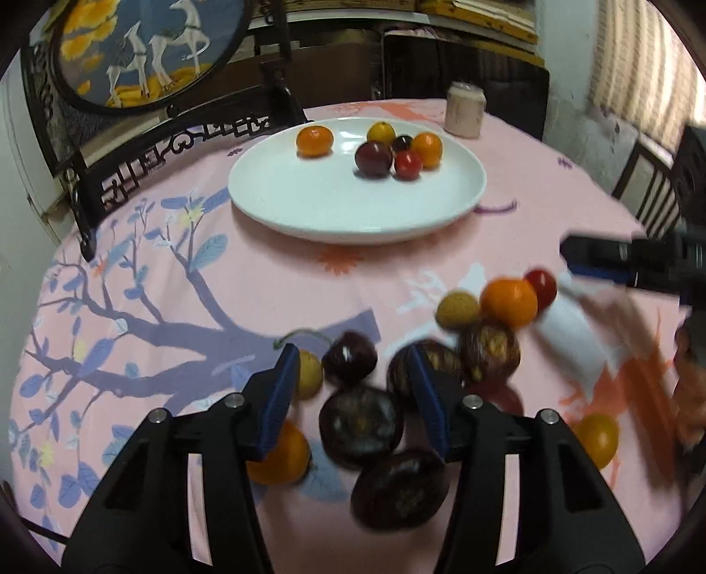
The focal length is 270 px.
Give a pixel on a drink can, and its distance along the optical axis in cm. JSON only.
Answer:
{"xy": [466, 111], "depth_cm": 34.2}

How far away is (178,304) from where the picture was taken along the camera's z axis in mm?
176

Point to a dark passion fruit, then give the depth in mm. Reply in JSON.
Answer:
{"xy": [361, 426], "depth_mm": 107}

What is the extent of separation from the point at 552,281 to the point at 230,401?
197 millimetres

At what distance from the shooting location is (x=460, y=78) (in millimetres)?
1628

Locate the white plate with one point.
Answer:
(309, 221)

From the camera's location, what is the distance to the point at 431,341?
13.8 cm

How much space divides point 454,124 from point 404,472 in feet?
1.510

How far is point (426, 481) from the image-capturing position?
0.276 ft

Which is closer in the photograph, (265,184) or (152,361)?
(152,361)

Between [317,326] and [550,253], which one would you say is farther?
[550,253]

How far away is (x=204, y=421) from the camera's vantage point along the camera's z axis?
0.226 feet

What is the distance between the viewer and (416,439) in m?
0.119

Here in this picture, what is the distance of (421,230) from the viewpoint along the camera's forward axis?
0.585ft

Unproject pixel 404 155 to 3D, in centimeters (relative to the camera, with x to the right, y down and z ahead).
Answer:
(5.2, -12.5, 25.0)

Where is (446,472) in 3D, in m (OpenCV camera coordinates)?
(0.040, 0.082, 0.090)

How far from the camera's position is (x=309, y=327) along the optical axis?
0.165 m

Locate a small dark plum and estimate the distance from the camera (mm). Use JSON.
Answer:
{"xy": [350, 363], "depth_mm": 124}

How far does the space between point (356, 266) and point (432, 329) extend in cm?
7.1

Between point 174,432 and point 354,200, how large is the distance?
22.7 centimetres

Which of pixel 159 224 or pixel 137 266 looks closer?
pixel 137 266
